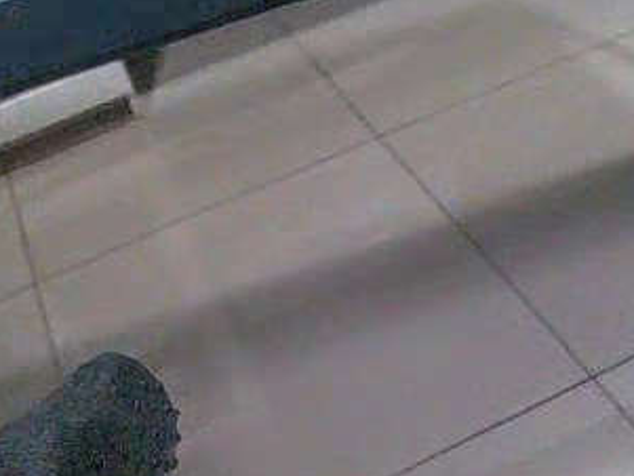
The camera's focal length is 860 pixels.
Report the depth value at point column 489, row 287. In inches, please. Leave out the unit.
40.5
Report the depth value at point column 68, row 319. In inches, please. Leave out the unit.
45.0
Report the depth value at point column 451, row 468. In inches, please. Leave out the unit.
34.3
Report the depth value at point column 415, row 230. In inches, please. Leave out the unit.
43.9
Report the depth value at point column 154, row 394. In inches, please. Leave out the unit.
3.9
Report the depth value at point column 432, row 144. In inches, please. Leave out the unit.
47.8
